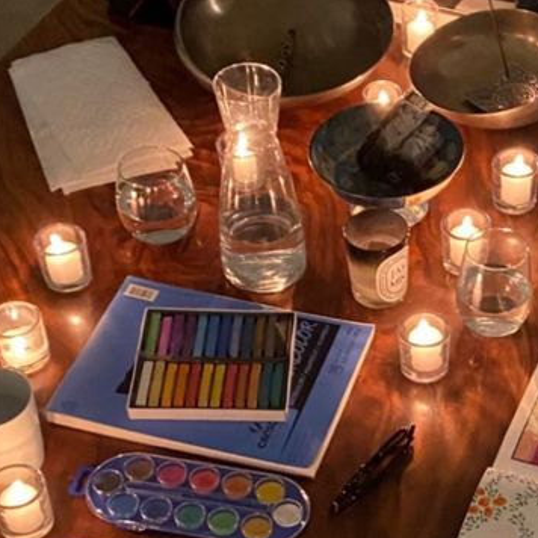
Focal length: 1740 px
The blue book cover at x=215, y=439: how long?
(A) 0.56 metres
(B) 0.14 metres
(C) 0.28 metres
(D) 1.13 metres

(C) 0.28 metres

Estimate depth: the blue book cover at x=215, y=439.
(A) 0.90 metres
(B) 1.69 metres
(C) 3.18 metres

(B) 1.69 metres

